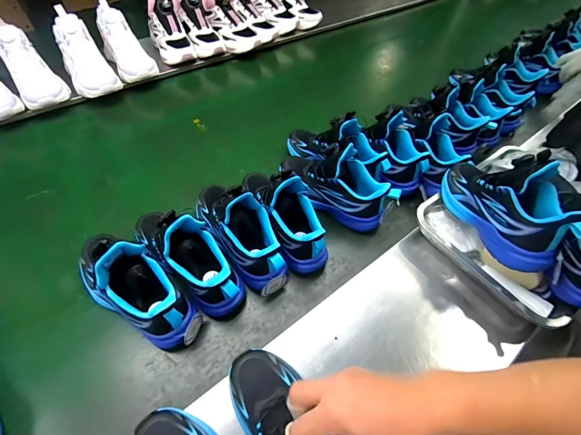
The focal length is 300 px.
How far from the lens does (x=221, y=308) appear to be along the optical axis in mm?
467

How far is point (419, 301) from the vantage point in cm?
49.7

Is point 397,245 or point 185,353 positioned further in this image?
point 397,245

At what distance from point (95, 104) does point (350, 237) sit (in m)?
0.781

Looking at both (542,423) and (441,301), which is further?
(441,301)

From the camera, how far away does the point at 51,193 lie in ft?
2.051

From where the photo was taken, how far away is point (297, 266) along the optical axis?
51.9cm

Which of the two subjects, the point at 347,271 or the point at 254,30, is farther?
the point at 254,30

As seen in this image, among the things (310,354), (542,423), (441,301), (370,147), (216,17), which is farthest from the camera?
(216,17)

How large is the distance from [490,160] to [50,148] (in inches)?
43.09

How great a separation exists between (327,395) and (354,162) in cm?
42.1

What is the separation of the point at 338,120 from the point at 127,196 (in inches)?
17.89

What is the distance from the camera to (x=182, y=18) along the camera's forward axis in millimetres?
938

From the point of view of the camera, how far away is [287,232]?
1.614 feet

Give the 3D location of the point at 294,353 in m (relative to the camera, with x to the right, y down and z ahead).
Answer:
(0.006, 0.198, 0.443)

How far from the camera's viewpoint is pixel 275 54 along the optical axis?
1.122 metres

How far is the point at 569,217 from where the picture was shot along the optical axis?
0.399 m

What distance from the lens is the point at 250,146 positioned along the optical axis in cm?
74.9

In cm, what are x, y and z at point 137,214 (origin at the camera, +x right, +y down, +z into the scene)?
(-30.1, -0.6, 60.1)

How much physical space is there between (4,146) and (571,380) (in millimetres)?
1108

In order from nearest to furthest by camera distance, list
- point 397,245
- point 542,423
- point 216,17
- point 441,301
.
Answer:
point 542,423
point 441,301
point 397,245
point 216,17

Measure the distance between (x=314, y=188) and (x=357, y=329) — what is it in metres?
0.266

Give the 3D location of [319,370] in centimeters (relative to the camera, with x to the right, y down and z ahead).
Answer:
(4.0, 21.3, 42.5)
